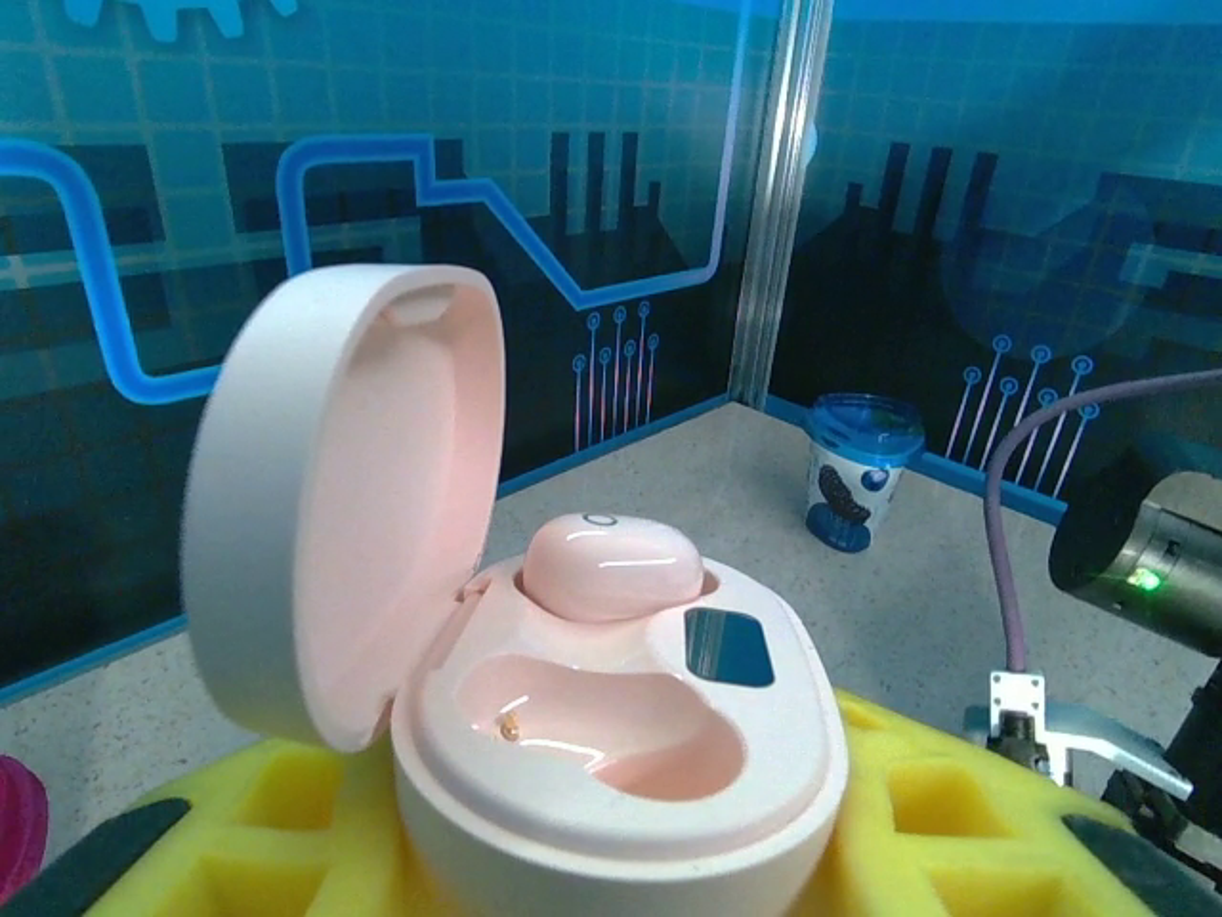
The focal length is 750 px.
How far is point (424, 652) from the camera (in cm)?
7.2
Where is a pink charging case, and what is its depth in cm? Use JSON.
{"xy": [583, 772], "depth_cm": 5.4}
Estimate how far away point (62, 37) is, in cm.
36.7
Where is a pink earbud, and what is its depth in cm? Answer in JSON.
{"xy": [596, 568], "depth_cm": 8.0}
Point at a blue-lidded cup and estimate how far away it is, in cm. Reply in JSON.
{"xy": [867, 438], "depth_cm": 56.9}
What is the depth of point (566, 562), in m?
0.080
